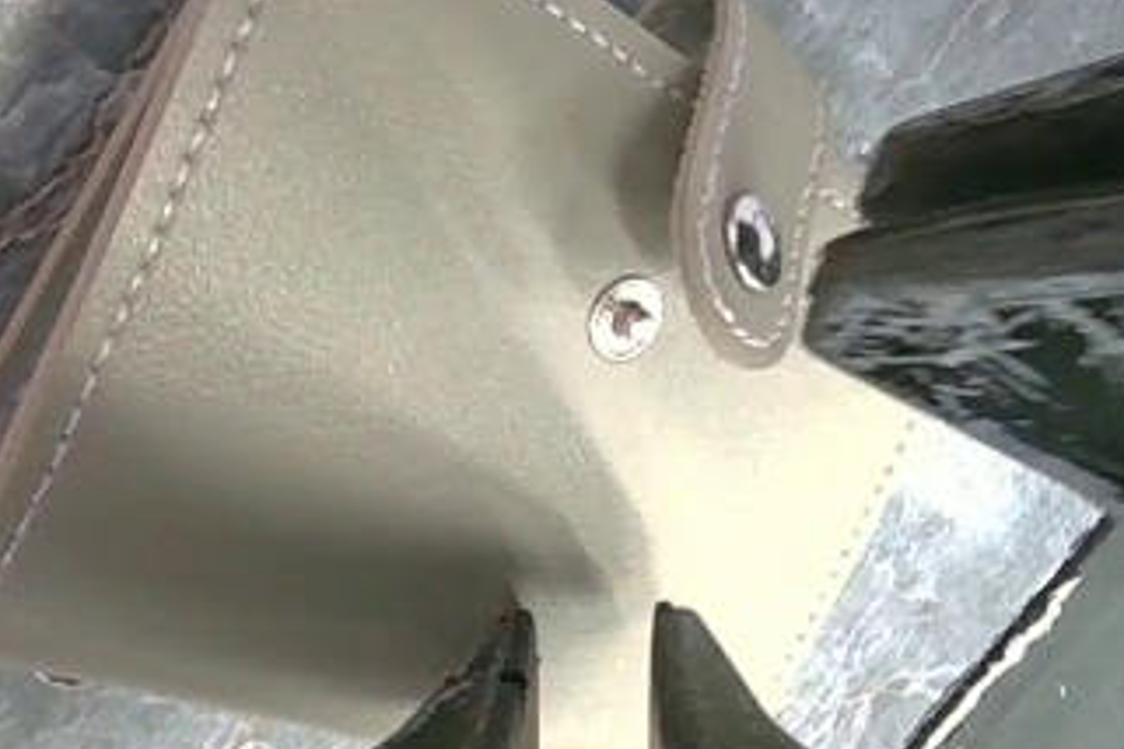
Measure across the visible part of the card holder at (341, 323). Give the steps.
True size ≈ 7.5 cm
Opposite edges: (301, 721), (619, 17)
Size in the image = √((619 - 301)² + (721 - 17)²) = 772 px
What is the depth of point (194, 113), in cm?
10.8
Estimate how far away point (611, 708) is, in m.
0.160
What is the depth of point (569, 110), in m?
0.126
